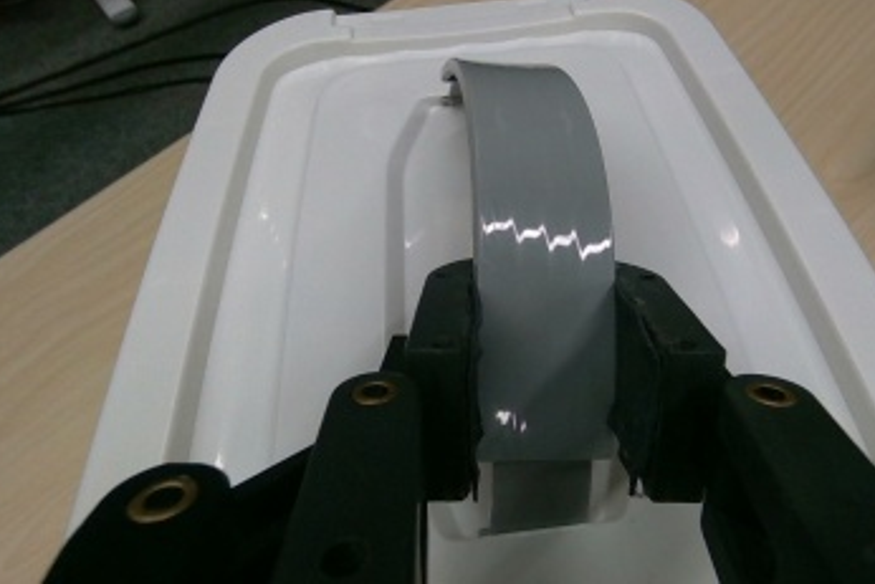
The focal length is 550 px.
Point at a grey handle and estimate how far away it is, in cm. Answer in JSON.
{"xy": [542, 269], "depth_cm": 9.8}
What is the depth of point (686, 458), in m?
0.079
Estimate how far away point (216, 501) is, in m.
0.056
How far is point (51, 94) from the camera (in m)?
1.271
